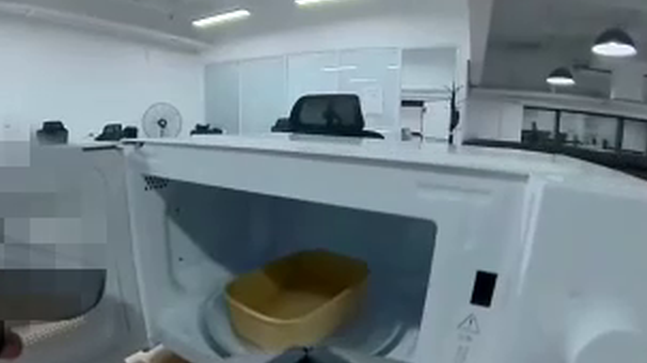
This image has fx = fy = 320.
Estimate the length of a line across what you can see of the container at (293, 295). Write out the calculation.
Actual span ≈ 15.3 cm
Edge pixels: (230, 315), (366, 286)
Apparent span = √((366 − 230)² + (315 − 286)²) = 139 px
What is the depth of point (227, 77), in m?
6.106
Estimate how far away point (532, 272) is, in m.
0.148
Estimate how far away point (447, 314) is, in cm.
18.3
